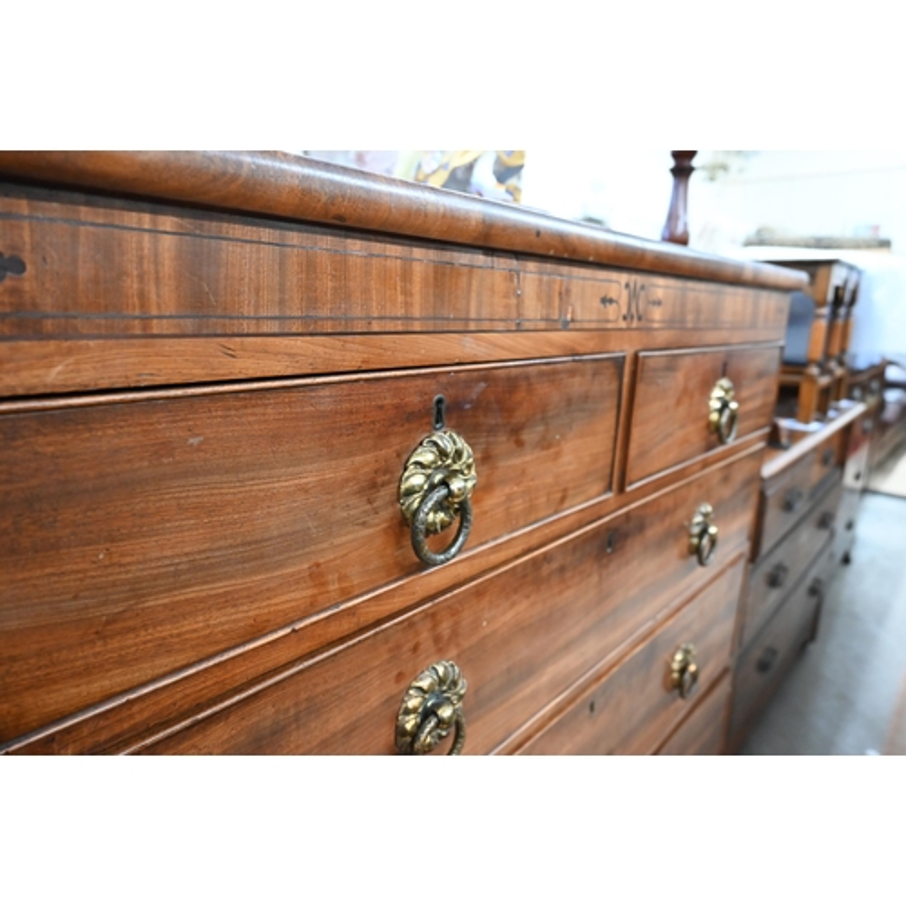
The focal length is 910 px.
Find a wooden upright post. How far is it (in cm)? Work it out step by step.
Position in the image: (680, 198)
Endpoints: (674, 243), (685, 151)
Apparent size = √((685 − 674)² + (243 − 151)²) = 93 px
True size ≈ 10.3 cm
Distance from the camera = focal length × true size / apparent size = 910 × 10.3 / 93 = 100.8 cm
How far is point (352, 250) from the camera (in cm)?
54.9
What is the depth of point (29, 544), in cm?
46.6
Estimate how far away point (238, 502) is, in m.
0.53
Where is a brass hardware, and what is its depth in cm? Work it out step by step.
Position in the image: (437, 493)
Endpoints: (432, 564), (444, 430)
Apparent size = √((444 − 432)² + (564 − 430)²) = 135 px
True size ≈ 9.0 cm
Distance from the camera = focal length × true size / apparent size = 910 × 9.0 / 135 = 60.7 cm
